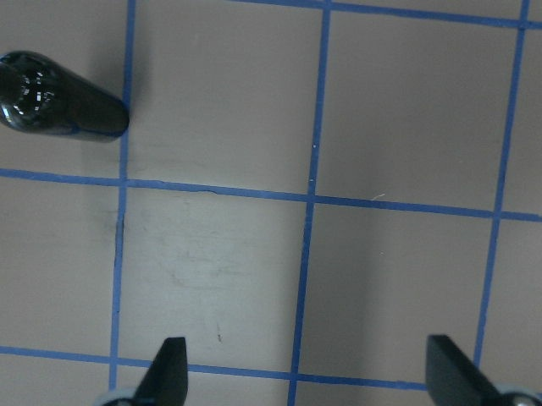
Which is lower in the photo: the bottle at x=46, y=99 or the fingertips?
the fingertips
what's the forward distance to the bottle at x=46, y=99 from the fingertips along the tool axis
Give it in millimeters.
~191 mm
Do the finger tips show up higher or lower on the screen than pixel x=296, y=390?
higher
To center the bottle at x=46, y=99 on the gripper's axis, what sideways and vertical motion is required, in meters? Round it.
left 0.21 m, up 0.13 m
